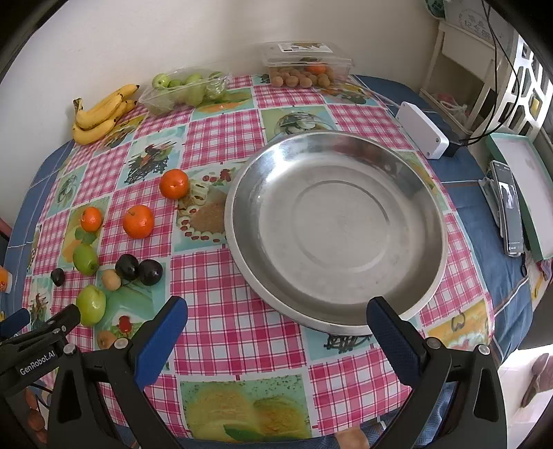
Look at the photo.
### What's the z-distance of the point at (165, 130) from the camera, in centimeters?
The camera is 30.3 centimeters from the point at (165, 130).

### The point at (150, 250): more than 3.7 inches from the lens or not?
yep

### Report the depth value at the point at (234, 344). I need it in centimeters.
About 16.6 centimeters.

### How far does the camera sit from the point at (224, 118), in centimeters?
30.6 centimeters.

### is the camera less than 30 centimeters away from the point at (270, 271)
yep

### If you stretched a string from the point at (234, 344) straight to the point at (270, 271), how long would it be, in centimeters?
My estimate is 7.4 centimeters.

